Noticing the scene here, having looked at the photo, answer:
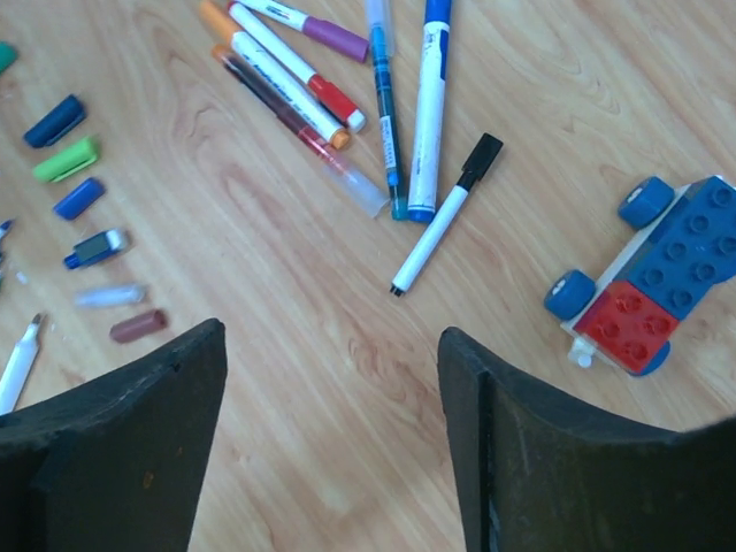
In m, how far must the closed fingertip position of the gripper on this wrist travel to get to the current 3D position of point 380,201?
0.15

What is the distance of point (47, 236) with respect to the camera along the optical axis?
12.01 inches

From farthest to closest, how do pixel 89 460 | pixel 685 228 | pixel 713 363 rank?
pixel 713 363 > pixel 685 228 > pixel 89 460

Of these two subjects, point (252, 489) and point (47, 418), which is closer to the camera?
point (47, 418)

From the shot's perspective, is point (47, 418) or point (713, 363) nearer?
point (47, 418)

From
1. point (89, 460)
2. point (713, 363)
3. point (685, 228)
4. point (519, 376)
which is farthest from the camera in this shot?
point (713, 363)

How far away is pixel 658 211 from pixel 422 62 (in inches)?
5.86

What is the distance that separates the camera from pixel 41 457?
0.06m

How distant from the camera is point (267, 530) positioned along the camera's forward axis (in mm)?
292

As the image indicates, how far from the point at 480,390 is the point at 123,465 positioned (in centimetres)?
6.7

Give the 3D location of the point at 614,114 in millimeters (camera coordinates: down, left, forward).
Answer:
(-92, -140, 283)

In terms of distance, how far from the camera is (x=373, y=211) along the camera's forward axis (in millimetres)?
285

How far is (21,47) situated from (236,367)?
0.823 feet

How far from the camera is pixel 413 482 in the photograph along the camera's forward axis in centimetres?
28.7

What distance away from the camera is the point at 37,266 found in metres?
0.30

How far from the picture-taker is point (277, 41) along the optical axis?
11.31 inches

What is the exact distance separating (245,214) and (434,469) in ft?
0.61

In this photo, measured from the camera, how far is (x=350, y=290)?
0.957 ft

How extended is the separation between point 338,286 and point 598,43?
0.20 m

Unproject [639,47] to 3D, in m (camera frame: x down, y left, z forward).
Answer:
(-0.130, -0.154, 0.283)

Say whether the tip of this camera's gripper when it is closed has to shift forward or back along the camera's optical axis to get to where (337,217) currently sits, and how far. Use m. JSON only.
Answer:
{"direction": "forward", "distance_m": 0.144}

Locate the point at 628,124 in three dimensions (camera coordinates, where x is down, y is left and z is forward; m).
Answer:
(-0.086, -0.147, 0.282)

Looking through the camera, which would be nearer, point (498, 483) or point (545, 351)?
point (498, 483)

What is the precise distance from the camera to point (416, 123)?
0.917ft

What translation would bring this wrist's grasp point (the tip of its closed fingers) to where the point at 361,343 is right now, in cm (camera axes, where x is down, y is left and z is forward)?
(2.2, -0.7, 14.2)

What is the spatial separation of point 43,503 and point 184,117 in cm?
28.1

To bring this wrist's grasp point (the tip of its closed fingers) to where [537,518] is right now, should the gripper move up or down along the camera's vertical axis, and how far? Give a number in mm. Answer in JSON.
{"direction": "down", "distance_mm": 18}
